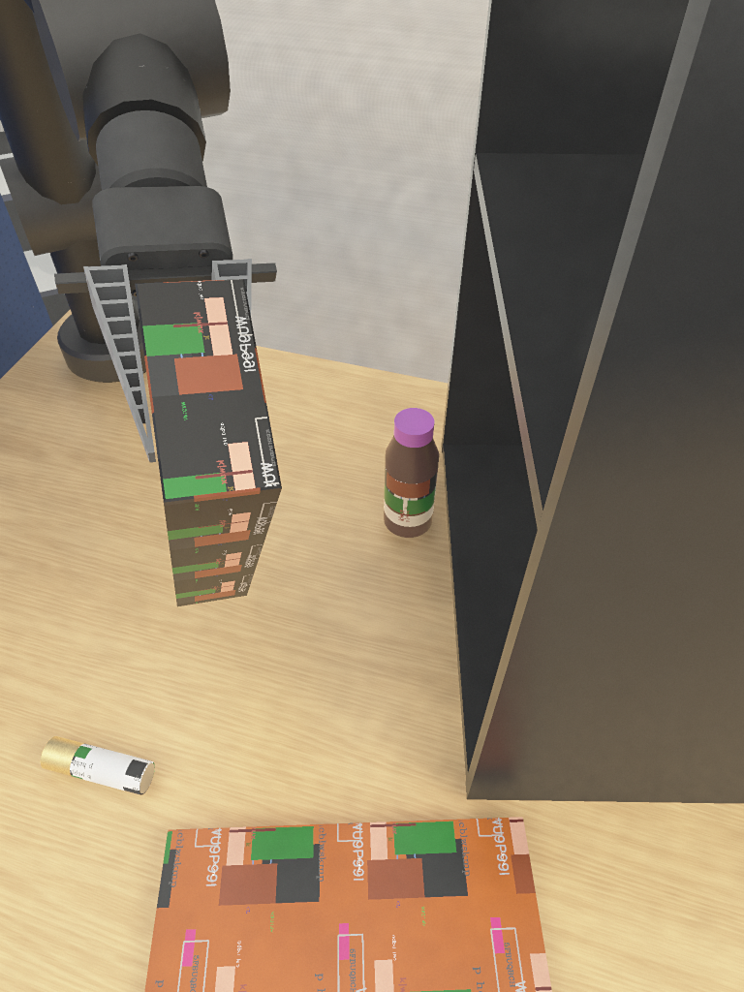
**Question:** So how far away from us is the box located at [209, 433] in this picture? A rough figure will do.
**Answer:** 24 cm

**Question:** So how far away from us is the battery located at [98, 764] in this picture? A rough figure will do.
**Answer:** 46 cm

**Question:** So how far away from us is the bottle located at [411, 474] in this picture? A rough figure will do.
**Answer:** 55 cm

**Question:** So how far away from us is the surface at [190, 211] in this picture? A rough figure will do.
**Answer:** 36 cm

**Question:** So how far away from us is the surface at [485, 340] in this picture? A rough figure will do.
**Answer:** 58 cm

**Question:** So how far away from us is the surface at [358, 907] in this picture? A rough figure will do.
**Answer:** 41 cm

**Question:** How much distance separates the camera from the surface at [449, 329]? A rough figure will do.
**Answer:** 108 cm

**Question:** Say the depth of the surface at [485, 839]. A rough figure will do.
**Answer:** 44 cm

